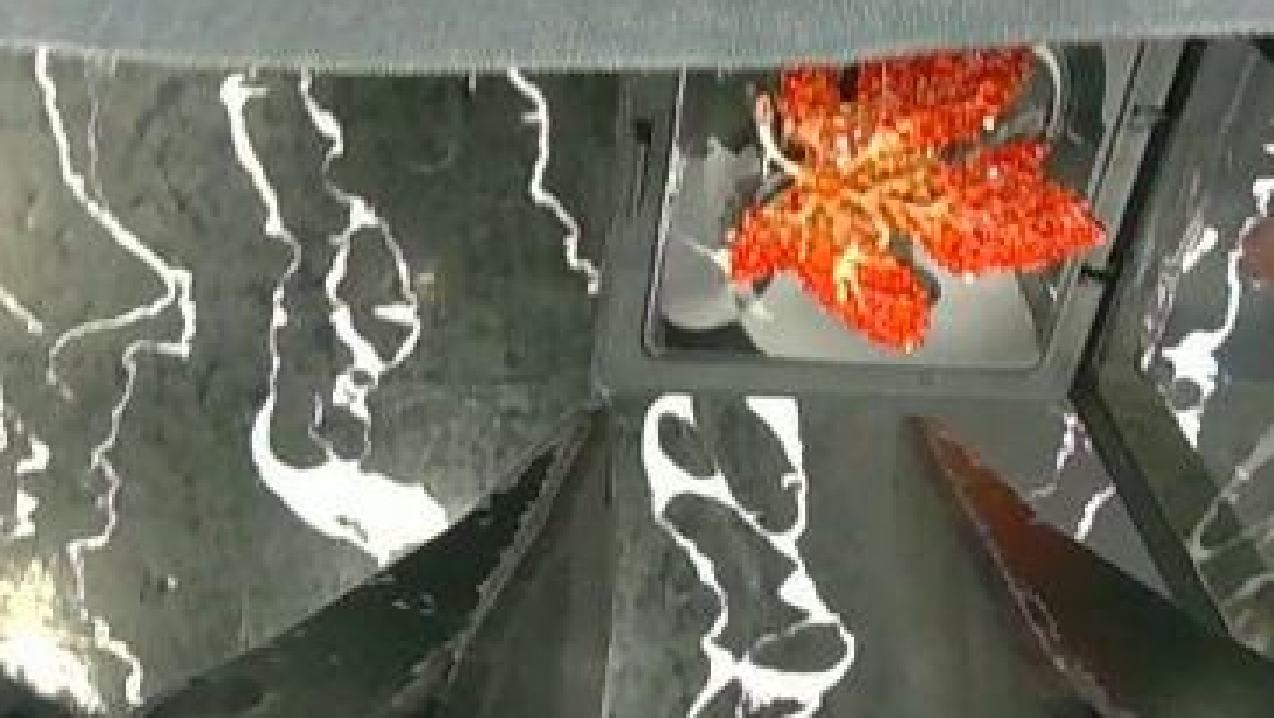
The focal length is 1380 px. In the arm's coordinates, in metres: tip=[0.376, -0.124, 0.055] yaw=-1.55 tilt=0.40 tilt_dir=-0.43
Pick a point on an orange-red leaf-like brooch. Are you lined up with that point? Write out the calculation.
Orange-red leaf-like brooch: pixel (883, 148)
Spot straight below the gripper: (699, 248)
Error right in the picture ≈ 0.020 m
Error up in the picture ≈ 0.020 m
Picture right, in the arm's axes = (cos(yaw), sin(yaw)) = (cos(-1.55), sin(-1.55)) = (0.021, -1.000)
Picture up, in the arm's axes = (-sin(yaw), cos(yaw)) = (1.000, 0.021)
Move = error right × picture right + error up × picture up = 0.020 × (0.021, -1.000) + 0.020 × (1.000, 0.021) = (0.020, -0.020) m
Target = tip + move = (0.376, -0.124) + (0.020, -0.020) = (0.396, -0.144) m
Distance to move = √(0.020² + (-0.020)²) = 0.028 m
Lined up (within 0.02 m)? 0.028 ≥ 0.02, so no
